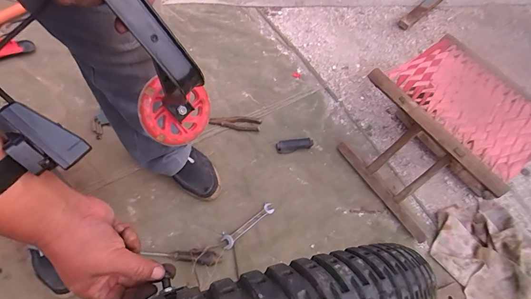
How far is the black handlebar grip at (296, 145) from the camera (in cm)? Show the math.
Edge pixels: (275, 147), (313, 143)
Actual size parallel to the image plane: about 10.8 cm
Apparent size = sqrt((313 - 275)^2 + (147 - 143)^2) = 38 px
Focal length: about 310 px
Depth = focal length * actual size / apparent size = 310 * 10.8 / 38 = 88.1 cm
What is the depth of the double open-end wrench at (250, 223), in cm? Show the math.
Edge pixels: (222, 246), (271, 204)
Actual size parallel to the image plane: about 16.2 cm
Apparent size = sqrt((271 - 222)^2 + (246 - 204)^2) = 65 px
Depth = focal length * actual size / apparent size = 310 * 16.2 / 65 = 77.3 cm
